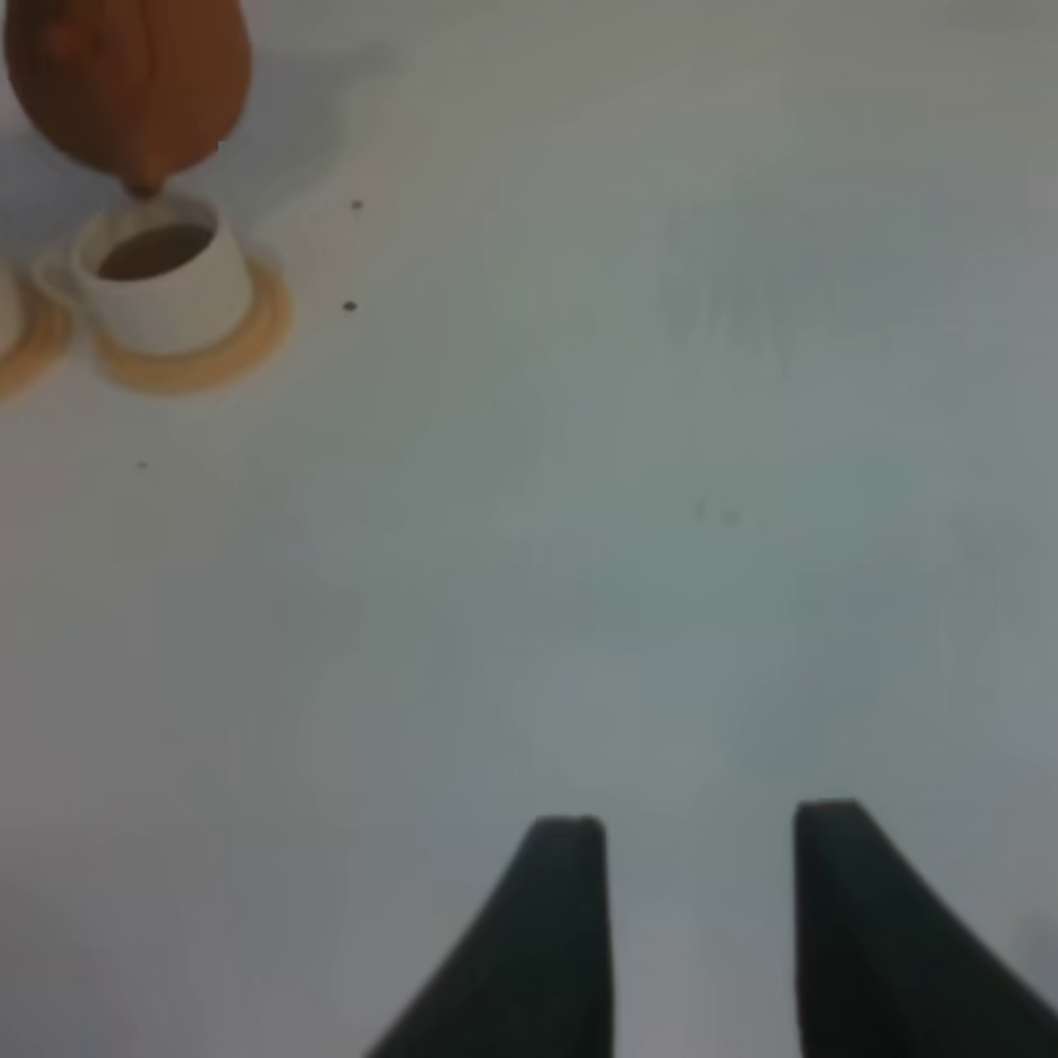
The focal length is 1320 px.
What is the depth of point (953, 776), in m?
0.355
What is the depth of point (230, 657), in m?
0.395
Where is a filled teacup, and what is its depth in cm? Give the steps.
Location: (159, 270)
Endpoints: (88, 314), (236, 240)
Size in the image = sqrt((236 - 88)^2 + (314 - 240)^2) = 165 px
Actual size ≈ 5.5 cm
Depth = focal length * actual size / size in the image = 1320 * 5.5 / 165 = 44.0 cm
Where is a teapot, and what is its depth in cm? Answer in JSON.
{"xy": [124, 76], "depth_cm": 41.2}
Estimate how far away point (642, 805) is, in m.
0.356
